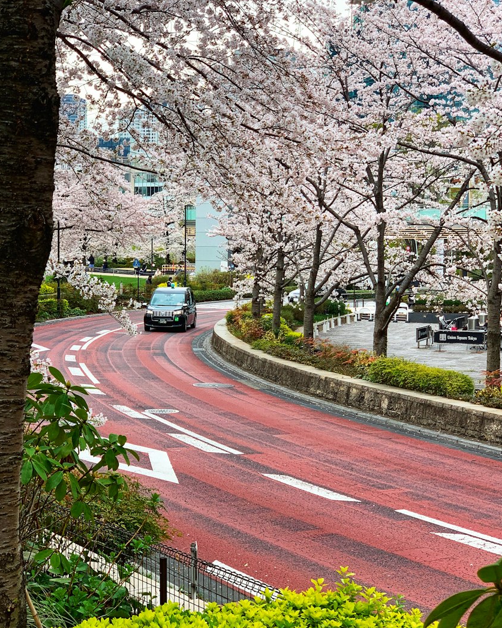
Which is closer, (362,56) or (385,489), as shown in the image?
(385,489)

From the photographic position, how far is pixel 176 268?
75.8m

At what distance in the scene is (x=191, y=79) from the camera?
7.81m

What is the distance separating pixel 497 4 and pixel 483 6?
1.47m

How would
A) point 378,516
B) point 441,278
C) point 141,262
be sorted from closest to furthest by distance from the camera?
point 378,516 → point 441,278 → point 141,262

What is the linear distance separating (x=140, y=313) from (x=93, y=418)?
4107cm

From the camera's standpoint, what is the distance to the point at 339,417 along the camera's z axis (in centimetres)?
1577

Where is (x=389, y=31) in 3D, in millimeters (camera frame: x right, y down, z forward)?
(3239, -6598, 17061)

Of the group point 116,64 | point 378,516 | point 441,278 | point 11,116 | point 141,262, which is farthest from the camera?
point 141,262

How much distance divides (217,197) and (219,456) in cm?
494

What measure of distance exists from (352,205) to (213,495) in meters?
12.3

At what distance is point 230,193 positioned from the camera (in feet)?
27.7

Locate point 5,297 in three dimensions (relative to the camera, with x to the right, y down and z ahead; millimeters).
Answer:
(-824, -55, 2442)

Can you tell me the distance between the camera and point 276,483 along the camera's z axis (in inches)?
425

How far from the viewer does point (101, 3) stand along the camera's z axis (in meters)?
7.30

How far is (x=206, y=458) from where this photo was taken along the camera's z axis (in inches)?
481

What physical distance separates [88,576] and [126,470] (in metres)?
6.04

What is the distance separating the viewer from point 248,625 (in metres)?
3.74

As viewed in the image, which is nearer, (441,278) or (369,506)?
(369,506)

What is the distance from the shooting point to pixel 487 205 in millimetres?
24945

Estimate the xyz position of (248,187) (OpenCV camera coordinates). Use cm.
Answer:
(-3, -147, 845)

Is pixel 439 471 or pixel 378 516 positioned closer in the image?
pixel 378 516

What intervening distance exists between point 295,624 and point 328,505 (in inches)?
239
